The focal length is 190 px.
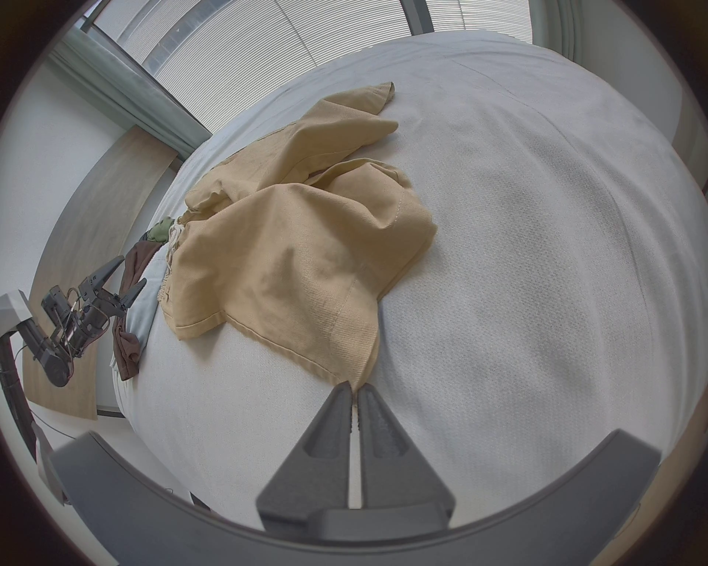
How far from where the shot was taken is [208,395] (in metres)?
0.155

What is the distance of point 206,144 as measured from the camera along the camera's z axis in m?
0.722

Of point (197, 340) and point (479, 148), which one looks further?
point (197, 340)

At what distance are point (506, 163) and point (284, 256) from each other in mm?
178

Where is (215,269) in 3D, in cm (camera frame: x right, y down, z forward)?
(-12.2, -1.2, 14.7)

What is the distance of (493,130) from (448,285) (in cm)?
15.8

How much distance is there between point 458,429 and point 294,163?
0.233 m

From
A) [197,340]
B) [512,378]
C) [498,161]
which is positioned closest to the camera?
[512,378]

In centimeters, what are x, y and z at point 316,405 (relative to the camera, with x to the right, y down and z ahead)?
(-2.4, 8.3, 11.5)

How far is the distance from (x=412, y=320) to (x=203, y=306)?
0.597ft

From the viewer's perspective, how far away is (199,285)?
145mm

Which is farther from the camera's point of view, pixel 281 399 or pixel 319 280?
pixel 281 399

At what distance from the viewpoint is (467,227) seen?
0.112 metres

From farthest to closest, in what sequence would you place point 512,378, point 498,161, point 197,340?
point 197,340
point 498,161
point 512,378

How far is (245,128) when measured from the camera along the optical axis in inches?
17.11

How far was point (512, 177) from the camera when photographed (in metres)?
0.102

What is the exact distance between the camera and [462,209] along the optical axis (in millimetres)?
116

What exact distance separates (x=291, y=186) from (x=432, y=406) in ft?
0.530

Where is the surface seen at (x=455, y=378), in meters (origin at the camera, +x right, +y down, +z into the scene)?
(0.058, 0.053, 0.092)

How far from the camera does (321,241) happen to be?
10.6cm

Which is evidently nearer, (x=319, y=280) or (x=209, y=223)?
(x=319, y=280)

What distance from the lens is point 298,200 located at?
113 mm

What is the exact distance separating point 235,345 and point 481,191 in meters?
0.243
